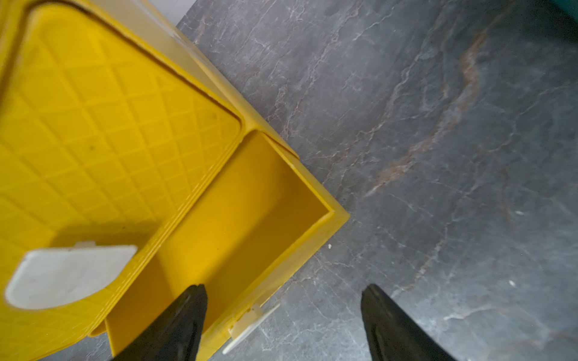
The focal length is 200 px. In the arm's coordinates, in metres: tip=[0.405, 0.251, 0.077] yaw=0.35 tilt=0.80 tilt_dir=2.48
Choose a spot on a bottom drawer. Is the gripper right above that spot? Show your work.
Bottom drawer: at (250, 203)
Where the gripper would land: (325, 268)
Offset right in the image ≈ -0.066 m
Offset up in the image ≈ 0.046 m
Image right, in the arm's axes = (cos(yaw), sin(yaw)) = (cos(0.35), sin(0.35)) = (0.939, 0.343)
Image up, in the arm's axes = (-sin(yaw), cos(yaw)) = (-0.343, 0.939)
Move = offset right × image right + offset up × image up = -0.066 × (0.939, 0.343) + 0.046 × (-0.343, 0.939) = (-0.078, 0.021) m
Target = tip + move = (0.405, 0.251) + (-0.078, 0.021) = (0.327, 0.272) m
Length of the move = √((-0.078)² + 0.021²) = 0.081 m
Lined up (within 0.02 m)? 0.081 ≥ 0.02, so no
